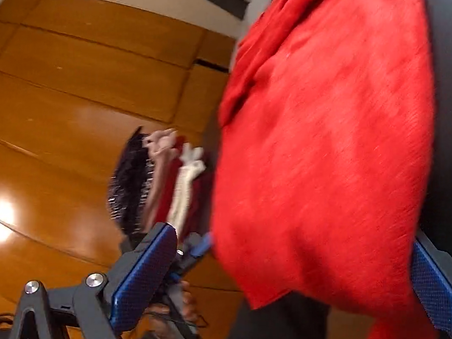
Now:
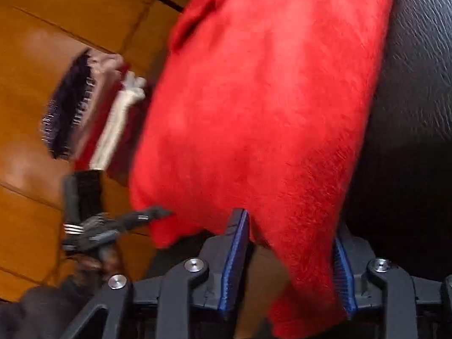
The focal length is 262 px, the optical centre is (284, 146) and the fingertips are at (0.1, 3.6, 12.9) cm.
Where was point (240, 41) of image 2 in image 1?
[291, 125]
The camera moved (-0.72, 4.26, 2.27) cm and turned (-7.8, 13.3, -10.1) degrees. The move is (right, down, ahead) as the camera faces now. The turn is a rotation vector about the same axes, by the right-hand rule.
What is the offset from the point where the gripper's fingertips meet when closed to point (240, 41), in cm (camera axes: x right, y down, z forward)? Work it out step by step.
Match in image 1: (291, 125)
Lens distortion: too large to triangulate
Depth ~ 17.1 cm
Right of the camera ~ -3.0 cm
Down from the camera ~ -7.3 cm
Offset = (right, down, depth) - fingertips = (-3.0, -7.3, 17.1) - (0.1, 3.6, 12.9) = (-3.1, -10.9, 4.2) cm
Between the fingers? no
